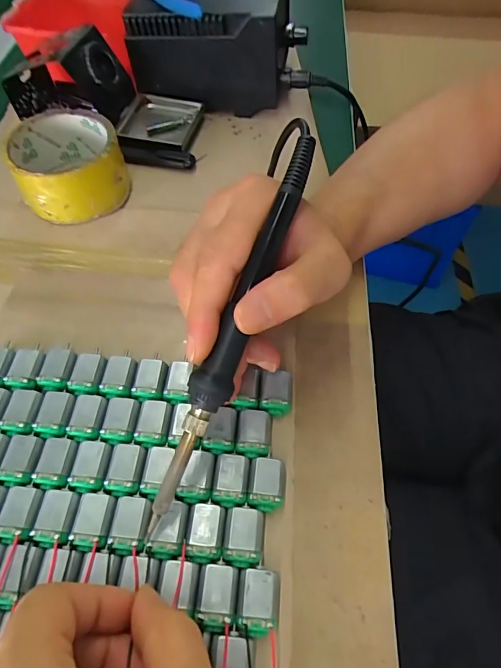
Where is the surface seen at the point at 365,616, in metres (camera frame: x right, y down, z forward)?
(0.057, 0.139, 0.207)

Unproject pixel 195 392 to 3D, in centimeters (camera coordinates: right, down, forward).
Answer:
(-2.6, 2.8, 19.7)

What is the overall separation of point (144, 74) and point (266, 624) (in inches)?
17.57

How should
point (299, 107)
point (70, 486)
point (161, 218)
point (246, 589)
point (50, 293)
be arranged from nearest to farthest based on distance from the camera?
1. point (246, 589)
2. point (70, 486)
3. point (50, 293)
4. point (161, 218)
5. point (299, 107)

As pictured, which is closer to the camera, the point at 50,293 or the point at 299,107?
the point at 50,293

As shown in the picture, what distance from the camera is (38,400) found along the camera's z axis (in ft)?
0.81

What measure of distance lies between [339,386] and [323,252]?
0.323 ft

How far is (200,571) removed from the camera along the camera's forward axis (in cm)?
20.3

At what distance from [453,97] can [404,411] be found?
26.6 centimetres

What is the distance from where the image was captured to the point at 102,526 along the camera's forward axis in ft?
0.70

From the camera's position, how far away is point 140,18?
0.36 m

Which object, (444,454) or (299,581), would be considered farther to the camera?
(444,454)

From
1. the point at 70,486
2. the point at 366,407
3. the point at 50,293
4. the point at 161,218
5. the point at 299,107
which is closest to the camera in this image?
the point at 70,486

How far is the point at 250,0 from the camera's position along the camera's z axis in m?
0.44

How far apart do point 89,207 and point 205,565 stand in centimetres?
27.1

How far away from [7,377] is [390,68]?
2.738ft

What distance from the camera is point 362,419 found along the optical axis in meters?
0.26

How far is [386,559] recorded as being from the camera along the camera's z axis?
0.725ft

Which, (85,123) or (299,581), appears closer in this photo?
(299,581)

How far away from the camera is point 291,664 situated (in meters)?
0.19

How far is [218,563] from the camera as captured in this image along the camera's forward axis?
20.5 centimetres

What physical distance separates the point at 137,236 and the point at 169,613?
0.841ft

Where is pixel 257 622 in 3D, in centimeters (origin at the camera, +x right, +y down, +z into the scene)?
(0.3, 13.1, 19.1)
